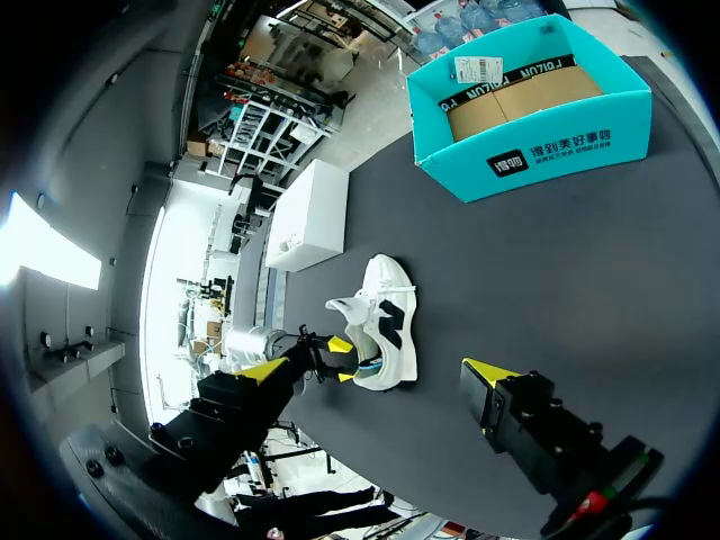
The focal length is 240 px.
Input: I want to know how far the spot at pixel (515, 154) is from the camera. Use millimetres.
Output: Its depth is about 265 mm.
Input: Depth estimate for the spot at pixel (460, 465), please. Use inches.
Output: Around 13 in.
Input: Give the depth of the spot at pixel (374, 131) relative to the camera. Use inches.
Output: Maybe 88 in.
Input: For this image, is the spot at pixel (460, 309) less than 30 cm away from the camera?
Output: no
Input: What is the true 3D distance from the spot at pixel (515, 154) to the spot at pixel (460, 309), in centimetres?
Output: 28 cm or so.
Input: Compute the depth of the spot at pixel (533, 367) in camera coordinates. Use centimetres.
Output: Approximately 29 cm.
